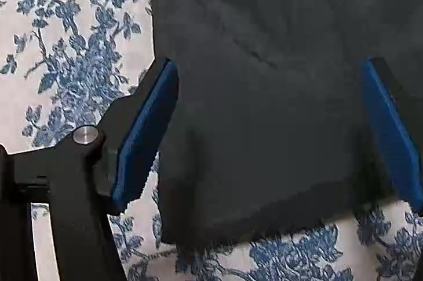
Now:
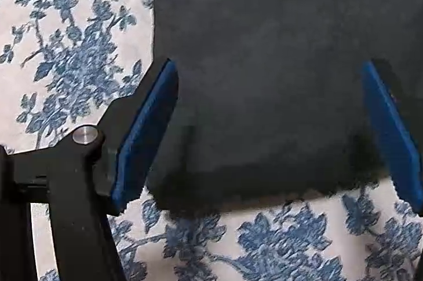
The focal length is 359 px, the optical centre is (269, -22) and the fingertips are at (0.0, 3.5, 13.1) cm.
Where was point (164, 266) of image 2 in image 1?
[176, 280]
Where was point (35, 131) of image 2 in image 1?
[40, 145]
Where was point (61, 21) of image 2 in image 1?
[63, 29]
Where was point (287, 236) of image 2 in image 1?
[298, 248]
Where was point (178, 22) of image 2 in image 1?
[182, 29]
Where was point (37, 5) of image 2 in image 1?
[39, 13]
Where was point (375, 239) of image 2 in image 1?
[385, 249]
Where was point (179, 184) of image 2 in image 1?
[190, 200]
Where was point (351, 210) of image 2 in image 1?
[362, 221]
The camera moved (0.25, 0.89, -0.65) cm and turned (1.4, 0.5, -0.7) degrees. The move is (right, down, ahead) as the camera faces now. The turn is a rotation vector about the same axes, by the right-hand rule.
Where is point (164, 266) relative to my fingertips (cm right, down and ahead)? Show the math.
In image 1: (176, 280)
Lens distortion: too large to triangulate
Depth by eye ≈ 11.8 cm
Right of the camera ≈ -4.8 cm
Down from the camera ≈ 13.1 cm
From the fingertips = (right, down, depth) - fingertips = (-4.8, 13.1, 11.8) - (0.0, 3.5, 13.1) = (-4.8, 9.6, -1.3) cm
Between the fingers? no
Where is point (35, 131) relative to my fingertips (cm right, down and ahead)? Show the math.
In image 1: (40, 145)
Lens distortion: too large to triangulate
Depth by eye ≈ 16.1 cm
Right of the camera ≈ -13.6 cm
Down from the camera ≈ 8.9 cm
From the fingertips = (right, down, depth) - fingertips = (-13.6, 8.9, 16.1) - (0.0, 3.5, 13.1) = (-13.6, 5.4, 3.0) cm
Between the fingers? no
